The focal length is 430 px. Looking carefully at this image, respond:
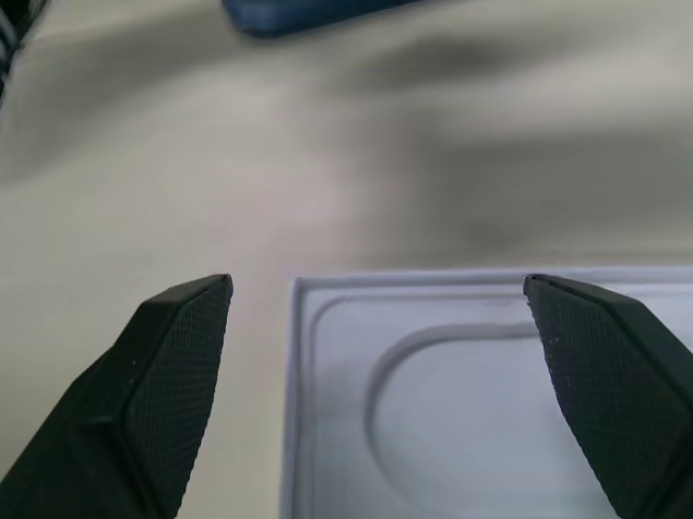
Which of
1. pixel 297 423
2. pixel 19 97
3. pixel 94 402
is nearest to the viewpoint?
pixel 94 402

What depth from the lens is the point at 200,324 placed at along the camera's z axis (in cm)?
8.1

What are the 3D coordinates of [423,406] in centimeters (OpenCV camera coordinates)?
(2.6, 4.9, 14.2)

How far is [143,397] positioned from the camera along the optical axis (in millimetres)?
60

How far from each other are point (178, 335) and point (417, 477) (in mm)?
92

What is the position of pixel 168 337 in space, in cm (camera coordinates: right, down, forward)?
(-2.8, 1.2, 6.8)

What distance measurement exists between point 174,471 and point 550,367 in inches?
3.01

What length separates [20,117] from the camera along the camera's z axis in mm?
234

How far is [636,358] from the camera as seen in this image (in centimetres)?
6.5

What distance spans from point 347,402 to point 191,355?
0.079 m

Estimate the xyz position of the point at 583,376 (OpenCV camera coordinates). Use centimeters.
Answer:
(4.4, 2.2, 7.9)

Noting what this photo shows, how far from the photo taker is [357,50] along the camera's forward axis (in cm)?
26.1

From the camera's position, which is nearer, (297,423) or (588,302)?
(588,302)

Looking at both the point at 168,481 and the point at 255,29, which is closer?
the point at 168,481

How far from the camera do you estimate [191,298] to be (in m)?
0.079

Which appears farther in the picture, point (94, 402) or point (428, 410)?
point (428, 410)

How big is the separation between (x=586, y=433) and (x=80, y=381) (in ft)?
0.278

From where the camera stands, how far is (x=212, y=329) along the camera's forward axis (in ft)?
0.289

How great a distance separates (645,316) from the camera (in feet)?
0.236

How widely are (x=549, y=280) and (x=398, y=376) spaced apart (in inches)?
2.74

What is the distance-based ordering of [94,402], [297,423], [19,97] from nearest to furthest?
[94,402] < [297,423] < [19,97]

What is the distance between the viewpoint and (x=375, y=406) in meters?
0.142

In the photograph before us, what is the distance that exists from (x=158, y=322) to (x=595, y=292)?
0.079 m
